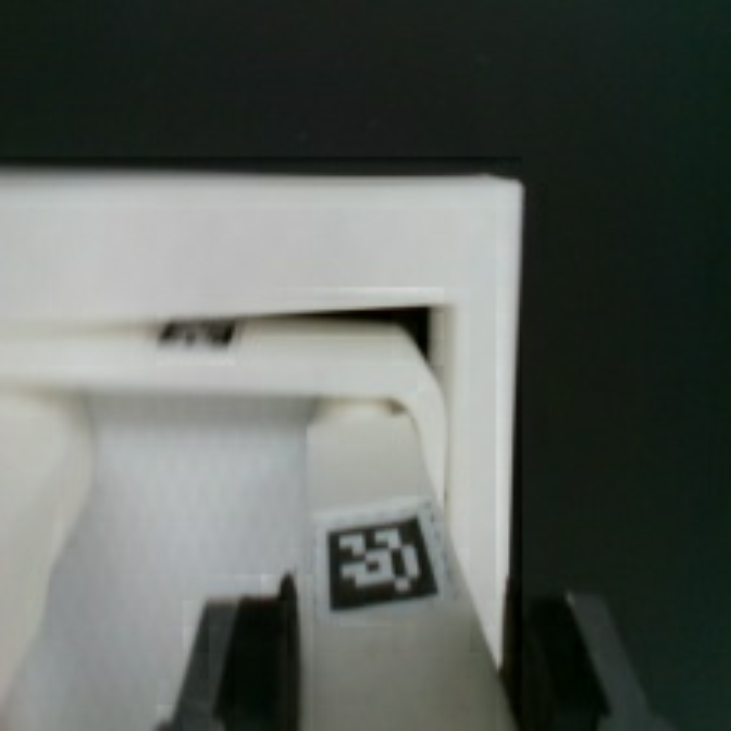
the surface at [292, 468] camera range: 0.146 m
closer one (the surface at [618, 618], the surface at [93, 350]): the surface at [93, 350]
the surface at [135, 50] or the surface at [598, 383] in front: the surface at [135, 50]
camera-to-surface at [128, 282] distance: 0.144 m
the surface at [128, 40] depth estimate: 0.157 m
